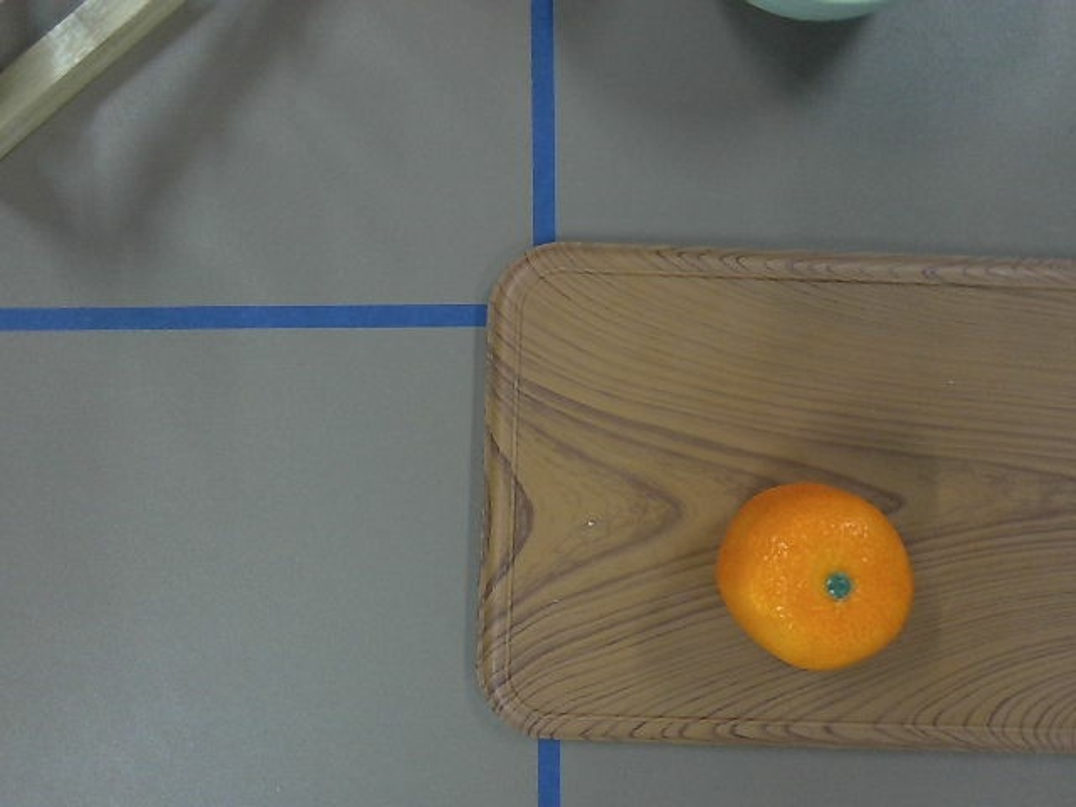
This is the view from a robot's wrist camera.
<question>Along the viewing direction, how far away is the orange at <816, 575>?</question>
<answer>around 28.9 cm</answer>
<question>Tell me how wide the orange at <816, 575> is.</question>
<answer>around 6.9 cm</answer>
